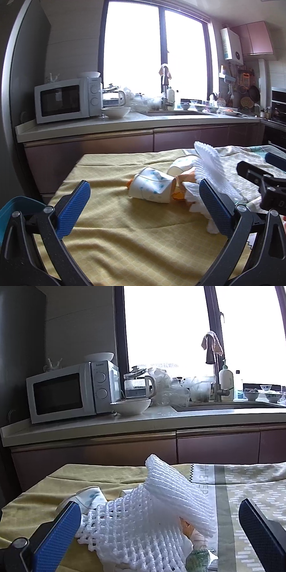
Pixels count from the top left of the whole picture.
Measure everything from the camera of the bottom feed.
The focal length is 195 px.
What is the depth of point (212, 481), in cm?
38.4
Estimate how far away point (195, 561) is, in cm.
18.8
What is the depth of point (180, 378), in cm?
117.7
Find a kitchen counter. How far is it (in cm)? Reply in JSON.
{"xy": [189, 419], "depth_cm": 68.0}
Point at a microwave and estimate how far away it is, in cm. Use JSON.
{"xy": [72, 395], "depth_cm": 82.0}
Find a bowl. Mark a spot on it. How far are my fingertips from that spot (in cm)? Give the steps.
Where the fingertips would meet: at (160, 502), depth ≈ 12.9 cm
Bowl: at (130, 406), depth ≈ 80.4 cm
Forward = object depth − fingertip depth = 80.4 − 12.9 = 67.5 cm
Right of the fingertips ≈ -12.0 cm
Down from the fingertips ≈ -21.5 cm
Distance = √(forward² + right² + down²) = √(67.5² + (-12.0)² + (-21.5)²) = 71.9 cm
